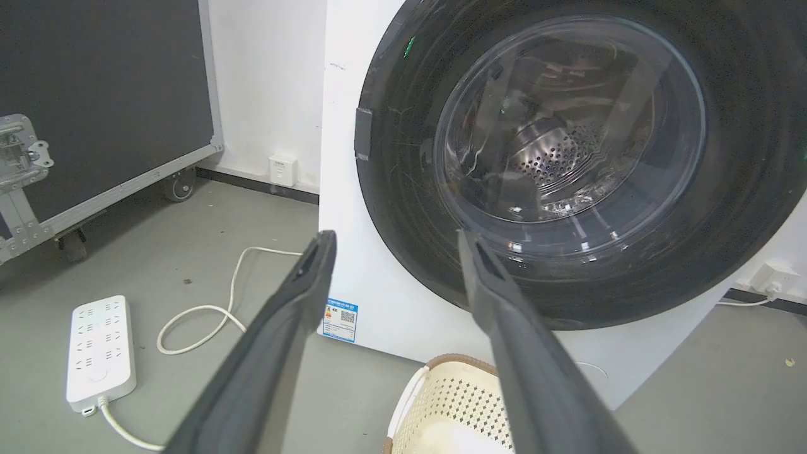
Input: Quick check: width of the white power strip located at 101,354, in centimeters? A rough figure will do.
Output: Roughly 11 centimeters.
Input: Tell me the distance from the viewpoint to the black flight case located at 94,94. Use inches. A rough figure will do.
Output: Roughly 25 inches.
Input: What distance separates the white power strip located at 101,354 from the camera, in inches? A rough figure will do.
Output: Roughly 21 inches.
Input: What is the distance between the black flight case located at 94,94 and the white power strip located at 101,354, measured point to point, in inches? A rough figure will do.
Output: Roughly 22 inches.
